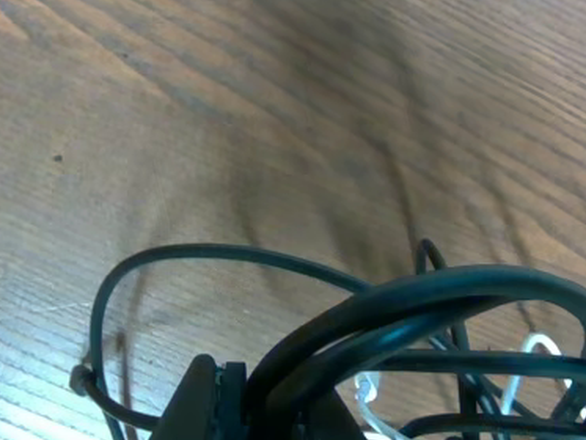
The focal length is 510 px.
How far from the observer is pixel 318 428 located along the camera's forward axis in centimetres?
6.7

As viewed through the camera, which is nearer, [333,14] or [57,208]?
[57,208]

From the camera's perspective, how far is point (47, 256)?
229mm

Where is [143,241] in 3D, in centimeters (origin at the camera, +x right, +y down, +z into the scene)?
(-7.2, 1.0, 24.0)

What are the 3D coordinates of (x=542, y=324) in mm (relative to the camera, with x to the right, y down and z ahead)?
(135, 56, 287)

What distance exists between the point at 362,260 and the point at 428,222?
42mm

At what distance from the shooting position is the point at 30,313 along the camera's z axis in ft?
0.738

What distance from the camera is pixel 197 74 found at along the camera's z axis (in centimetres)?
25.3

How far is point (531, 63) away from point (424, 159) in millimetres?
91

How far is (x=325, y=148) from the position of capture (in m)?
0.266

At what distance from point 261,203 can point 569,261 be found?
0.175 meters

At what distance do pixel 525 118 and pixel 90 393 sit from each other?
0.886ft

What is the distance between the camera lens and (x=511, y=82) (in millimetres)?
296

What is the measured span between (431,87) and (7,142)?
0.220m

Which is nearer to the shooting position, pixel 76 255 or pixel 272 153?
pixel 76 255

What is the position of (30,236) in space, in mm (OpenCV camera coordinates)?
(-122, 8, 228)

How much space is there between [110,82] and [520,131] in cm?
22.4

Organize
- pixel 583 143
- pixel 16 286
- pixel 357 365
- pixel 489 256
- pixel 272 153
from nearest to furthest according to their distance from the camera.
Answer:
pixel 357 365 → pixel 16 286 → pixel 272 153 → pixel 489 256 → pixel 583 143

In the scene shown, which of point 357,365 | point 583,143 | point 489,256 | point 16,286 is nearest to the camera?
point 357,365

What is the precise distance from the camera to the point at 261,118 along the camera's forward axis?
0.259 metres

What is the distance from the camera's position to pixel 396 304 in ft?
0.268

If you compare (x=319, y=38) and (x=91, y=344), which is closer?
(x=91, y=344)

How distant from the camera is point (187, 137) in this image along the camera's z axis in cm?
24.9
